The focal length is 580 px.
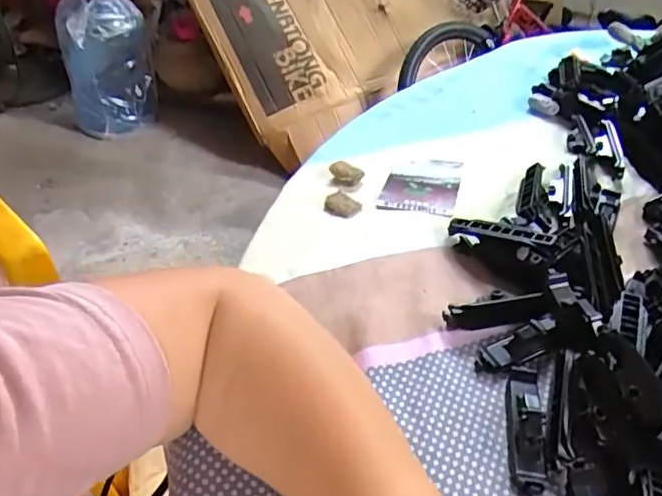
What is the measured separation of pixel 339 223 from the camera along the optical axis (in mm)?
469

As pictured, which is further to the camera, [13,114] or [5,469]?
[13,114]

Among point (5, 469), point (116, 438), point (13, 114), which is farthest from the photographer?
point (13, 114)

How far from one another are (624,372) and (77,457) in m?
0.274

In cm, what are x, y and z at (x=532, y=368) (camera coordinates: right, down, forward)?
(12.2, 7.3, 34.7)

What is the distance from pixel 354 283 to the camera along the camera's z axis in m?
0.385

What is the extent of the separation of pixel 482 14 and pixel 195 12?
1.077 meters

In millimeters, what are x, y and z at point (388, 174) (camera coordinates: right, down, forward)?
(50, -63, 508)

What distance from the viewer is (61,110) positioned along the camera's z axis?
253.4 centimetres

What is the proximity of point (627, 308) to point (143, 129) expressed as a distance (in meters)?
2.176

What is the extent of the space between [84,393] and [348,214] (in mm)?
276

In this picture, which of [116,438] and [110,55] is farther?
[110,55]

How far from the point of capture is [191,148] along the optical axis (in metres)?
2.218

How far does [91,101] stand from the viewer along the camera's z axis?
2314mm

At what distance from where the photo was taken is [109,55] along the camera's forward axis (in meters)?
2.133

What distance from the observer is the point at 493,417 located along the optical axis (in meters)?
0.325

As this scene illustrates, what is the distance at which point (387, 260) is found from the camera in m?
0.410

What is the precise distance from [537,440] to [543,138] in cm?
33.9

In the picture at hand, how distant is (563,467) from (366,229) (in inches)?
9.18

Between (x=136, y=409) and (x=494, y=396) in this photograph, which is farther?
(x=494, y=396)

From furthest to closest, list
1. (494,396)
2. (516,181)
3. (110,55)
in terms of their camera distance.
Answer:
(110,55) > (516,181) > (494,396)

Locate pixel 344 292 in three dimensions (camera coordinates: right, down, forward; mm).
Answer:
(9, 29, 379)

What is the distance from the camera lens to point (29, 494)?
216mm
